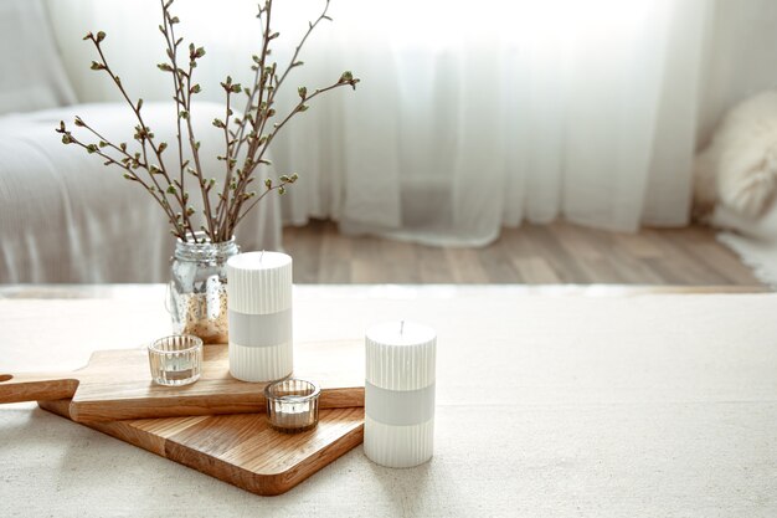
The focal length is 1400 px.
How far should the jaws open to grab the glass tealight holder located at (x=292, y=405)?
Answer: Roughly 0.2 ft.
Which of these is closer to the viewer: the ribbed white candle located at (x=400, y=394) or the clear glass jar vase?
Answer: The ribbed white candle.
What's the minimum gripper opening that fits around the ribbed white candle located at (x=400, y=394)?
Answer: Roughly 0.2 ft.
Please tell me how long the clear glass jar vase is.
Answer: Roughly 0.4 ft.
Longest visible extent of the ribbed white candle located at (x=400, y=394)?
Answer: Roughly 0.5 ft.
